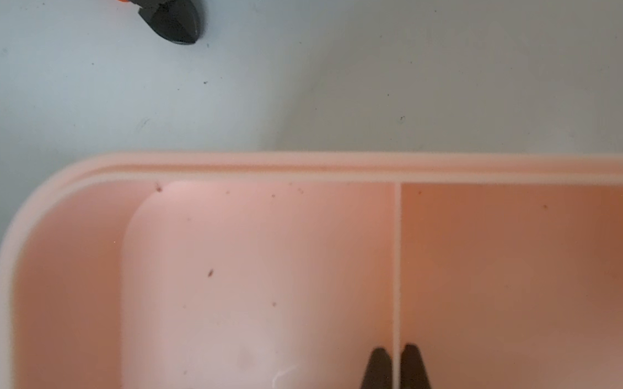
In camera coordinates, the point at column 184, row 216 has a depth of 4.7 in.
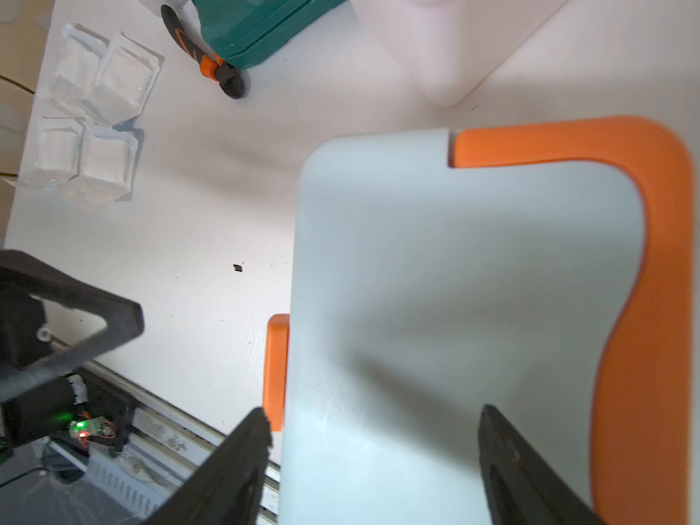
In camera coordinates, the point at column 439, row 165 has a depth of 4.4 in.
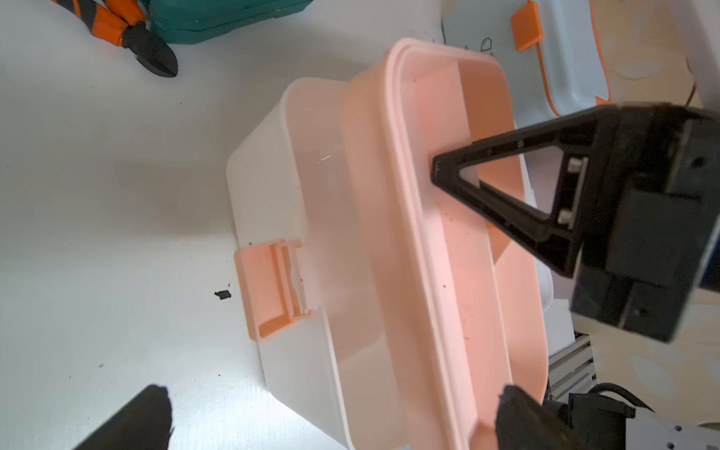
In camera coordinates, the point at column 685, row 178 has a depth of 4.4 in.
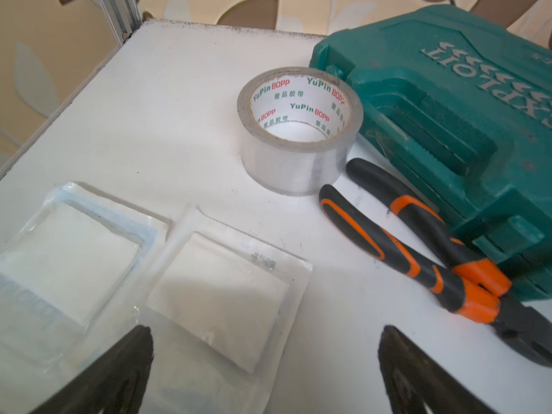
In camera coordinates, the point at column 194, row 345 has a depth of 5.1 in.
